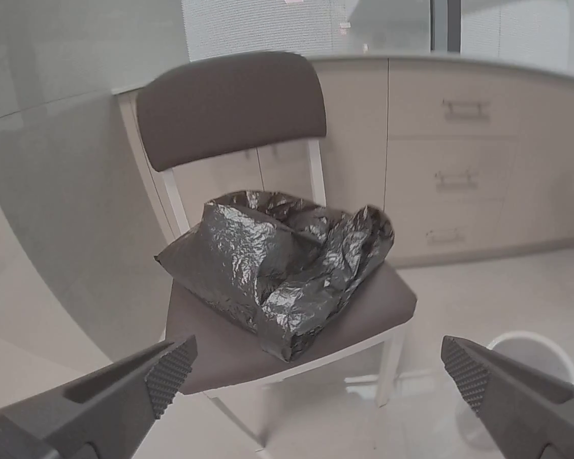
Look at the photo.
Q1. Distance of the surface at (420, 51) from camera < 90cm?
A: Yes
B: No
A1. A: Yes

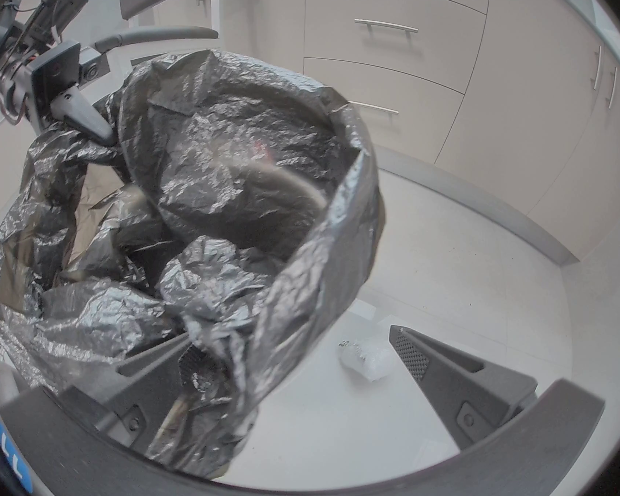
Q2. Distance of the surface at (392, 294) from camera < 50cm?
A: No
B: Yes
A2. B: Yes

